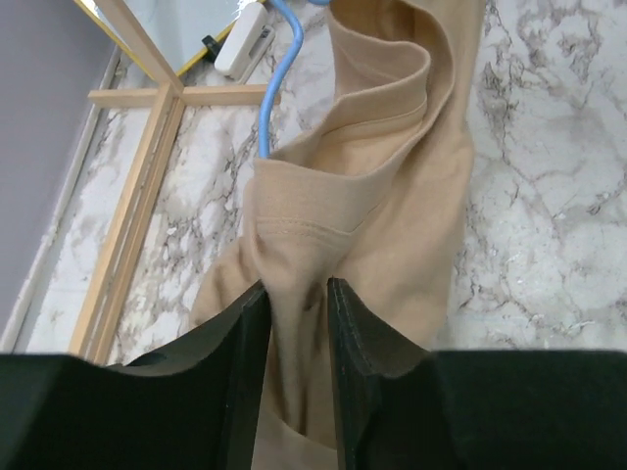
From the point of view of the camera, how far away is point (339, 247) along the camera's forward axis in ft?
0.499

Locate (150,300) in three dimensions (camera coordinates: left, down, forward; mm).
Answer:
(180, 65, 414)

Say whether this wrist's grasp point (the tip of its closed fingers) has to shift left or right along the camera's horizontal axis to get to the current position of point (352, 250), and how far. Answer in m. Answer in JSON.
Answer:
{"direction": "right", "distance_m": 0.023}

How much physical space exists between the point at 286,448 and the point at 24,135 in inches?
19.91

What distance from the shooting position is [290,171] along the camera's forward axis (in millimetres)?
141

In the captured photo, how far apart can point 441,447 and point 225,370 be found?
5.0 centimetres

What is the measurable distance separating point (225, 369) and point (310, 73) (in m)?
0.474

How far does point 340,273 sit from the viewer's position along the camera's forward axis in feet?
0.546

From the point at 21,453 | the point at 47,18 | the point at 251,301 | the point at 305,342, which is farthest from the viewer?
the point at 47,18

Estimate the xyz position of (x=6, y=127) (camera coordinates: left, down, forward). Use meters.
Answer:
(0.358, -0.130, 0.438)

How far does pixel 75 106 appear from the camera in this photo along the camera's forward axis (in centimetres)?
52.4

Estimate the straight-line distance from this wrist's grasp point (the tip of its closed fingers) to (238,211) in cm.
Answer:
29.8

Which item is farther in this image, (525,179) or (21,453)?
(525,179)

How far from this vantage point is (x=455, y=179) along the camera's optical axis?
0.203 m

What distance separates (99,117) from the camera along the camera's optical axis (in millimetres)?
535

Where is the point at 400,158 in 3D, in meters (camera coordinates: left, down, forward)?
(-0.040, -0.040, 0.187)

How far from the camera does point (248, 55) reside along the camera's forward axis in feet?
1.593

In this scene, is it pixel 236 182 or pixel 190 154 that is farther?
pixel 190 154

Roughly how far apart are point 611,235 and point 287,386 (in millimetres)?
350

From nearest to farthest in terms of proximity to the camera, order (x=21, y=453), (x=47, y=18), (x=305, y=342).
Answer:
(x=21, y=453) → (x=305, y=342) → (x=47, y=18)

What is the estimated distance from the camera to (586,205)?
35.9cm

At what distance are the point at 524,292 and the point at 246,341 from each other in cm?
32.2

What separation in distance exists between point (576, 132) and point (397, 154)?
310 millimetres

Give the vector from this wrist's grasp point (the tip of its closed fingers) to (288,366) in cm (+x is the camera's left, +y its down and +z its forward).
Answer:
(0.3, 2.8, -0.9)

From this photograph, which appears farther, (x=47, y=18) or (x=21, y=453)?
(x=47, y=18)

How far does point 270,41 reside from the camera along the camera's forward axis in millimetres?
516

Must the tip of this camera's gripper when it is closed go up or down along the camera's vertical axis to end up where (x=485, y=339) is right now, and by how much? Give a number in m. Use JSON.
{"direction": "down", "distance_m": 0.068}
